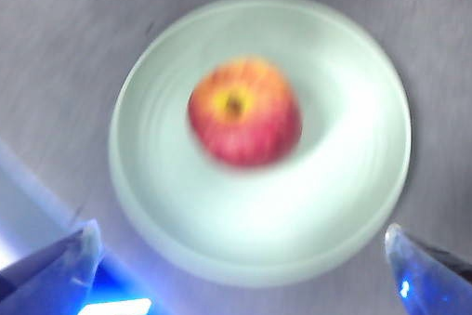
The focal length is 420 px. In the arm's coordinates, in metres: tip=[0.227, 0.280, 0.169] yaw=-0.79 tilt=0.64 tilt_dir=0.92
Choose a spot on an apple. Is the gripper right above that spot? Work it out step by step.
Apple: pixel (243, 113)
Going straight down, the gripper lands at: (266, 252)
Error right in the picture ≈ -0.011 m
Error up in the picture ≈ 0.074 m
Picture right, in the arm's axes = (cos(yaw), sin(yaw)) = (cos(-0.79), sin(-0.79)) = (0.704, -0.710)
Picture up, in the arm's axes = (-sin(yaw), cos(yaw)) = (0.710, 0.704)
Move = error right * picture right + error up * picture up = -0.011 * (0.704, -0.710) + 0.074 * (0.710, 0.704) = (0.045, 0.060) m
New position = tip + move = (0.227, 0.280) + (0.045, 0.060) = (0.272, 0.340) m
Length of the move = sqrt(0.045^2 + 0.060^2) = 0.075 m
Lined up (within 0.02 m)? 0.075 >= 0.02, so no
